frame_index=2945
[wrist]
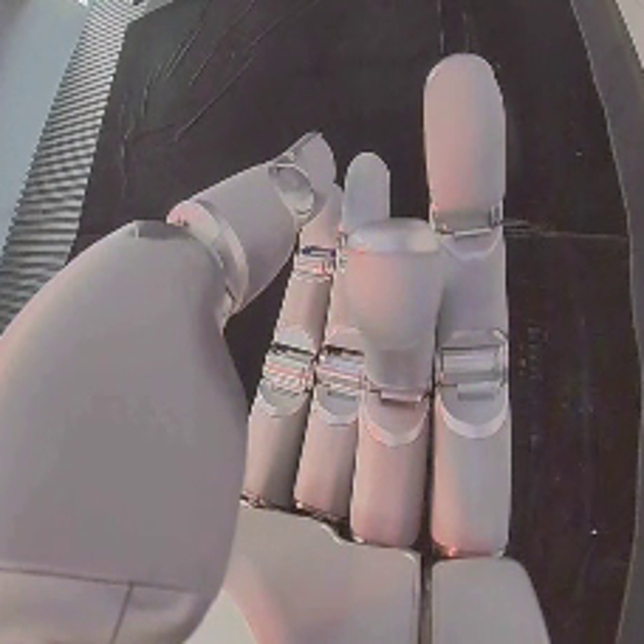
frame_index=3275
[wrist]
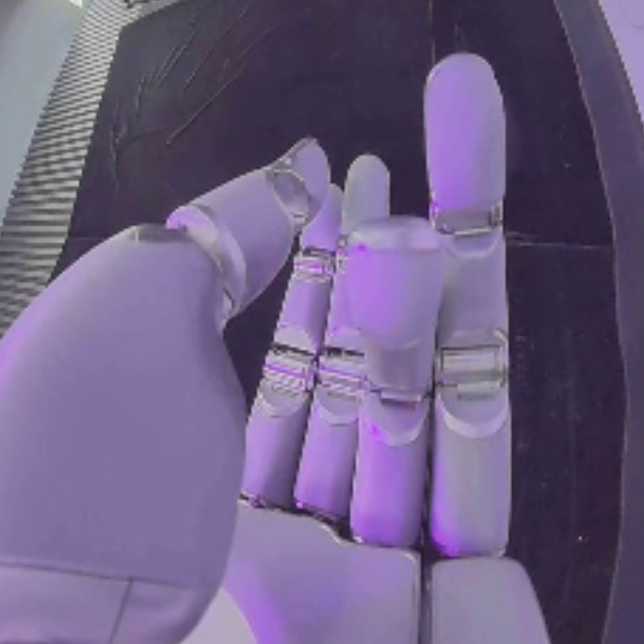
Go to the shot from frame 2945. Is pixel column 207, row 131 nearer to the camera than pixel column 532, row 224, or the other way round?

pixel column 532, row 224

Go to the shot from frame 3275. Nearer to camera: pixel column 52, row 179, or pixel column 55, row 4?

pixel column 52, row 179

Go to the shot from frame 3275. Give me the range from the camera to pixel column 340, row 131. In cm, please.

86.4 cm

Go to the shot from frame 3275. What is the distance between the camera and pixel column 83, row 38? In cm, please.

120.4 cm

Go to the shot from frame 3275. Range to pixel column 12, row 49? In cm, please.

132.2 cm

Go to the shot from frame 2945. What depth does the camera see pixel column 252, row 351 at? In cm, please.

74.3 cm

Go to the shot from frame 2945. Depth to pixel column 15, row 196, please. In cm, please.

106.0 cm

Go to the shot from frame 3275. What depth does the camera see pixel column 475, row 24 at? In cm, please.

88.6 cm

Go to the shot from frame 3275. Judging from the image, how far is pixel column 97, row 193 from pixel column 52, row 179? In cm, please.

25.5 cm

